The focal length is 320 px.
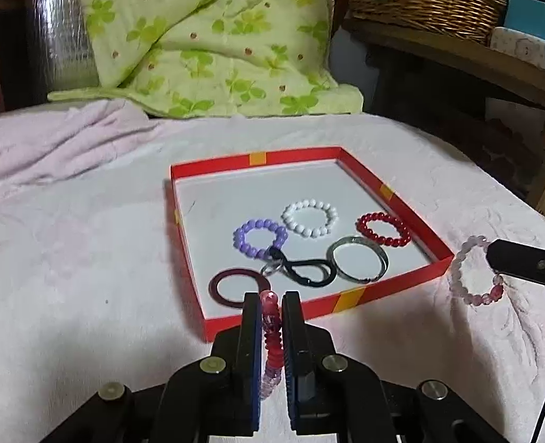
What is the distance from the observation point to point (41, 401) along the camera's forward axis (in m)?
0.182

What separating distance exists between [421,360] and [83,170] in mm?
587

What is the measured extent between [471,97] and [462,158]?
16.73 inches

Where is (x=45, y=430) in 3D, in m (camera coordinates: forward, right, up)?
(0.163, -0.174, -0.162)

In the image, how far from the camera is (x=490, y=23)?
0.587m

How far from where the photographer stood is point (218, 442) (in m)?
0.186

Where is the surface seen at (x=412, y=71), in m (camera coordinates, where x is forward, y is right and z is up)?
(1.095, 0.555, 0.590)

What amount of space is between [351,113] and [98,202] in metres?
0.634

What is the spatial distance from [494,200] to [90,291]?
61.7 centimetres

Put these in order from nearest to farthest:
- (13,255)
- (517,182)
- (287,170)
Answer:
(13,255) → (287,170) → (517,182)

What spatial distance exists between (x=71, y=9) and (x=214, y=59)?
0.522 metres

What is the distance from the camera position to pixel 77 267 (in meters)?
0.304

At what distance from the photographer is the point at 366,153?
0.576 meters

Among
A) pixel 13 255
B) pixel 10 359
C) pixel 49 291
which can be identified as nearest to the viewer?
pixel 10 359

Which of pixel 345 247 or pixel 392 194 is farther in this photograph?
pixel 392 194

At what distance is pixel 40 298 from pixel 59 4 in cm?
96.9

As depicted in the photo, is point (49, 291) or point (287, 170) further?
point (287, 170)

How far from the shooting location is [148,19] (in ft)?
2.351

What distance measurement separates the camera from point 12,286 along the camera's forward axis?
0.877ft

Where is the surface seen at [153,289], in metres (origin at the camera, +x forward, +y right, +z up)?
(0.295, -0.115, -0.067)

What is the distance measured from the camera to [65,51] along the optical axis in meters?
0.773

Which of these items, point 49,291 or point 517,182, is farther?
point 517,182

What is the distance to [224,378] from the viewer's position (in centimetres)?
7.2
